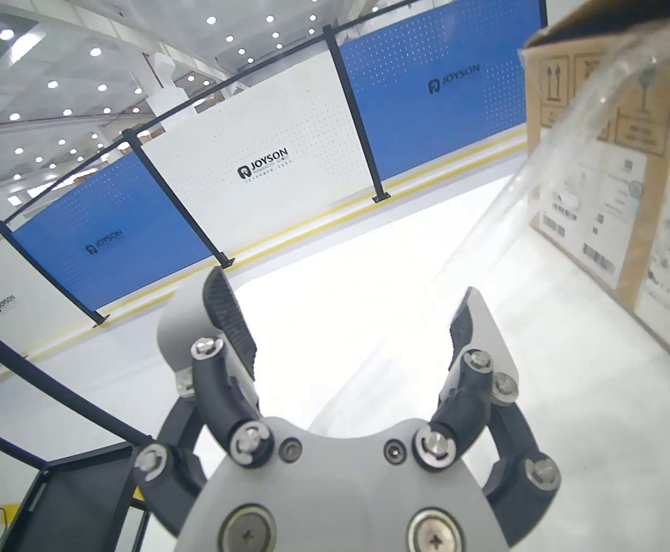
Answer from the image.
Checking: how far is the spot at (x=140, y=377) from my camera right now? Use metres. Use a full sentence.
The spot at (x=140, y=377) has a depth from the camera of 1.4 m.
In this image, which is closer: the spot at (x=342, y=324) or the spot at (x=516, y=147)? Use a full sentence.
Comparing the spot at (x=342, y=324) with the spot at (x=516, y=147), the nearer to the camera is the spot at (x=342, y=324).
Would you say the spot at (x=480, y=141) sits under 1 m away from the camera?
No.
